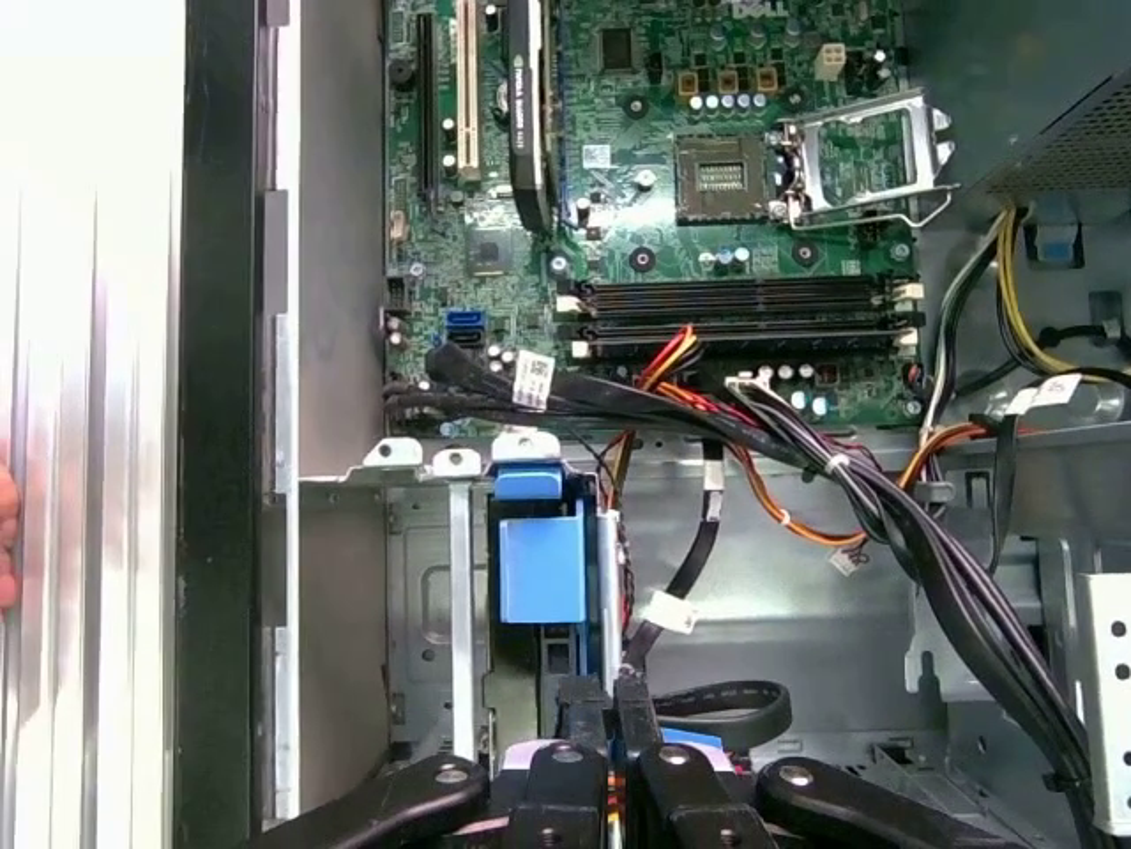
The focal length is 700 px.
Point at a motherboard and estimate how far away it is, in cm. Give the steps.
Location: (591, 168)
Edge pixels: (387, 214), (889, 214)
Span in pixels = 889 - 387 = 502 px
Physical span ≈ 22.9 cm
Depth = focal length · physical span / span in pixels = 700 · 22.9 / 502 = 31.9 cm
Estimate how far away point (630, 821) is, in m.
0.114
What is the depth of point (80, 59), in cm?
36.2
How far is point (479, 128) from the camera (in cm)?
32.1
